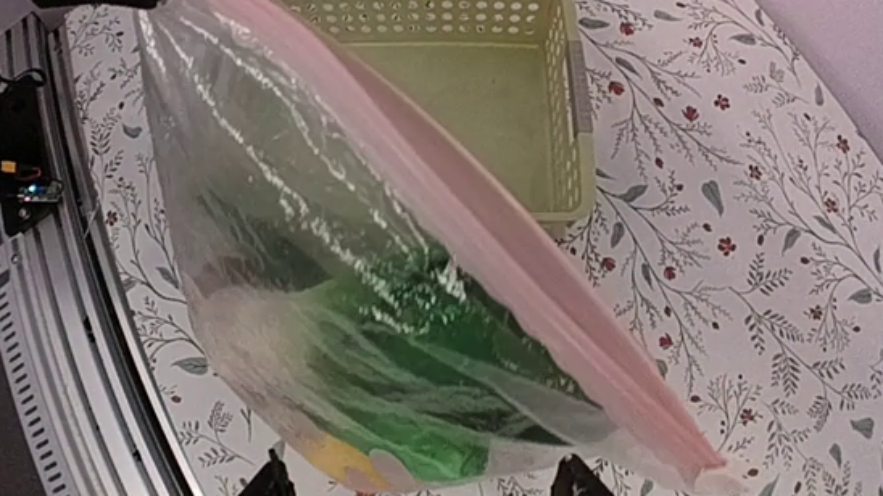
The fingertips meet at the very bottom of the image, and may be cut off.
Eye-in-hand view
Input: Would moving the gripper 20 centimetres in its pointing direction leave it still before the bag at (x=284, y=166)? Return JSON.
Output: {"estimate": false}
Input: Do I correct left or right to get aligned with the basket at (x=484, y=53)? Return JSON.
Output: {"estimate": "right"}
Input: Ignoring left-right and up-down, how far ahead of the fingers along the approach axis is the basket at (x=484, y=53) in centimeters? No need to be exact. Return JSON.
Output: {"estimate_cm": 44}
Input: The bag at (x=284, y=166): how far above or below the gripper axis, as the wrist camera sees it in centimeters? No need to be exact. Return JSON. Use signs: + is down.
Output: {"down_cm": -3}
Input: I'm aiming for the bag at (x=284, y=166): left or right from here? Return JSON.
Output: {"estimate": "left"}
